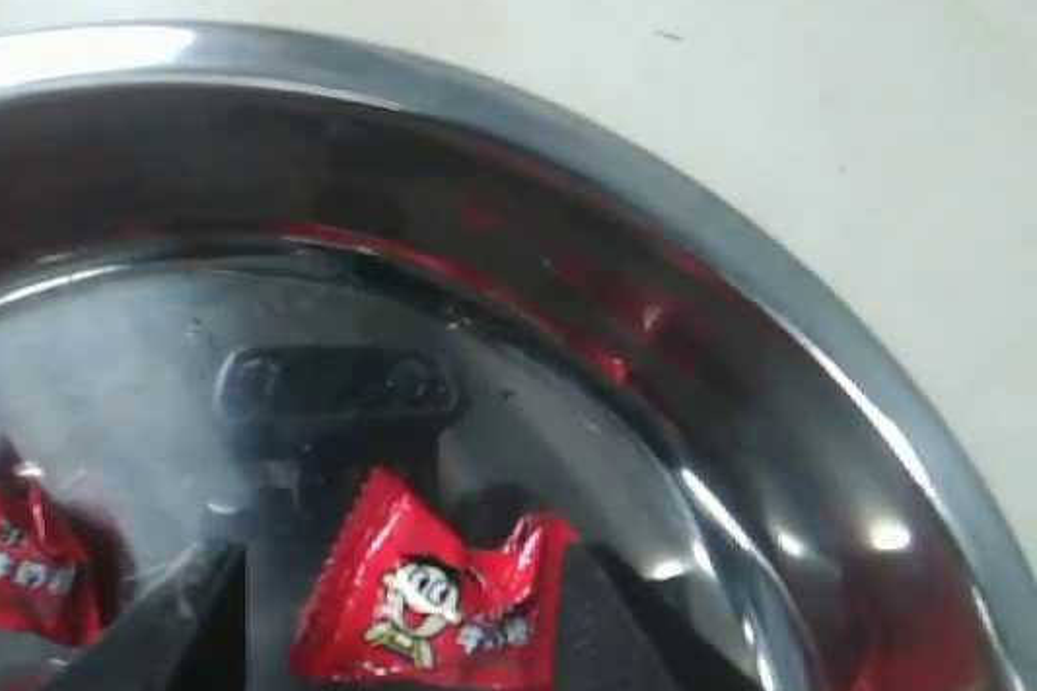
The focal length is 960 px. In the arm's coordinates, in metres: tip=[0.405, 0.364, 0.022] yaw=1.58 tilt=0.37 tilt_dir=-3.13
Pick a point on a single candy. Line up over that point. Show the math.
Single candy: at (423, 600)
Spot straight below the gripper: (404, 571)
Gap right in the picture ≈ 0.003 m
Gap up in the picture ≈ -0.004 m
Picture right, in the arm's axes = (cos(yaw), sin(yaw)) = (cos(1.58), sin(1.58)) = (-0.009, 1.000)
Picture up, in the arm's axes = (-sin(yaw), cos(yaw)) = (-1.000, -0.009)
Move = gap right × picture right + gap up × picture up = 0.003 × (-0.009, 1.000) + (-0.004) × (-1.000, -0.009) = (0.004, 0.003) m
Goal = tip + move = (0.405, 0.364) + (0.004, 0.003) = (0.409, 0.367) m
Distance to move = √(0.004² + 0.003²) = 0.005 m
Lined up before moving (within 0.02 m)? 0.005 < 0.02, so yes
